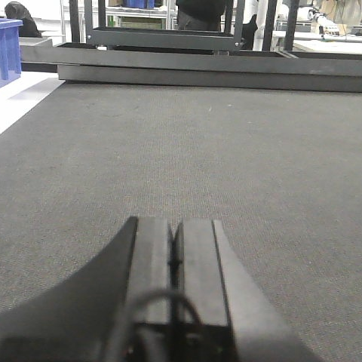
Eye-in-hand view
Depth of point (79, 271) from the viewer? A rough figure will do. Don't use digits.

four inches

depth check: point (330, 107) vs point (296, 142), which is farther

point (330, 107)

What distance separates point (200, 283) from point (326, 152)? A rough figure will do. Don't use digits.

twenty-two inches

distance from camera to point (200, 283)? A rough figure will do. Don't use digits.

three inches

